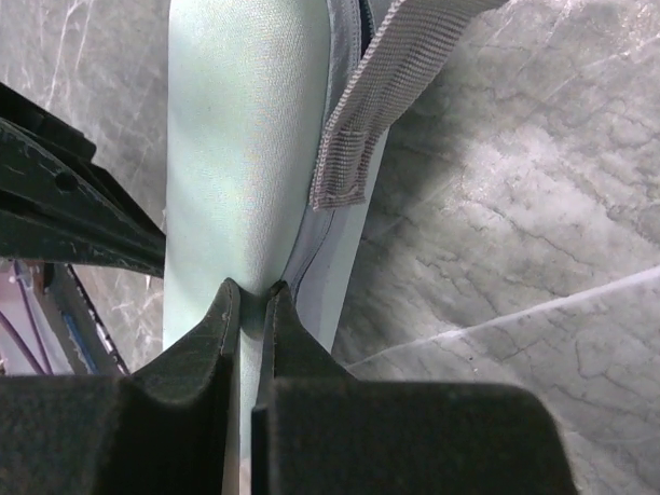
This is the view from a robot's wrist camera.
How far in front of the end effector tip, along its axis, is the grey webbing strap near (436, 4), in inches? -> 0.3 inches
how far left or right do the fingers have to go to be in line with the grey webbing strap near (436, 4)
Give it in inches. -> 1.4 inches to the right
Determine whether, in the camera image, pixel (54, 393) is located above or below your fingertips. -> below
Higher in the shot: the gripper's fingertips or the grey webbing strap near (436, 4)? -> the grey webbing strap near (436, 4)
